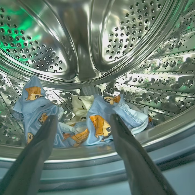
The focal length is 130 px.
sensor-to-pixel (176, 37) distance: 31 cm.
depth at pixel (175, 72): 30 cm.
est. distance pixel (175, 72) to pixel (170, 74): 1 cm.
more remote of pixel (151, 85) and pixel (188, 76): Pixel (151, 85).
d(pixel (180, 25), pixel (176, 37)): 3 cm.
